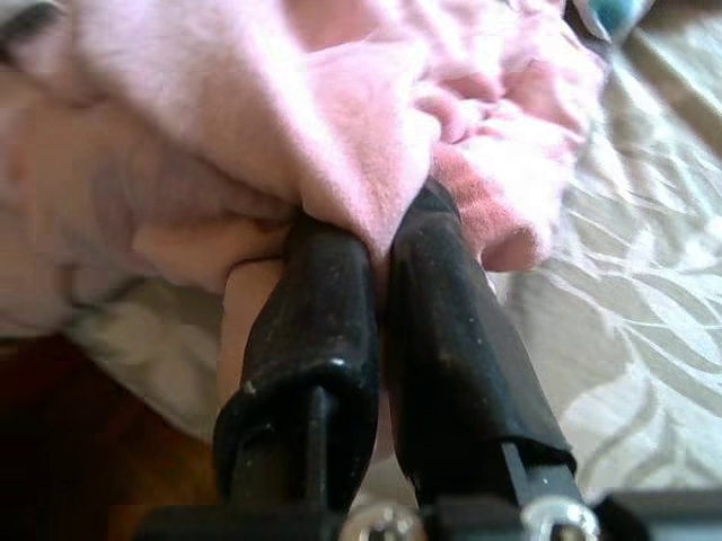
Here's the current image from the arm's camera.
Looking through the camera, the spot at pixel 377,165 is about 7.2 centimetres away.
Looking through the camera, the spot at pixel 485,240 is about 10.2 centimetres away.
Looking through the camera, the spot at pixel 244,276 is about 8.6 centimetres away.
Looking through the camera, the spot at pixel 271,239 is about 8.2 centimetres away.
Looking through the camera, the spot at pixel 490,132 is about 13.1 centimetres away.
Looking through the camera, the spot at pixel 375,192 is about 6.9 centimetres away.
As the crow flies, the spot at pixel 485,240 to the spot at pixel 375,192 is 4.2 centimetres.
